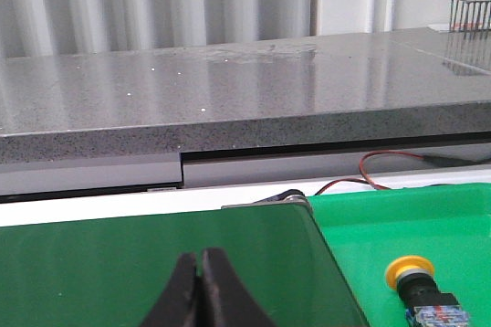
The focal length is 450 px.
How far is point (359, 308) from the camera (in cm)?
27.8
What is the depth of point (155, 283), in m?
0.31
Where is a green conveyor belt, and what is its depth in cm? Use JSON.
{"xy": [89, 274], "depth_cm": 32.6}
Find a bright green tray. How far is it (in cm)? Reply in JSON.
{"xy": [417, 218], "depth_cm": 48.0}
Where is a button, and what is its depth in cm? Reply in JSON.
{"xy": [423, 306], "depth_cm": 32.4}
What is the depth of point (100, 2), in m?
1.02
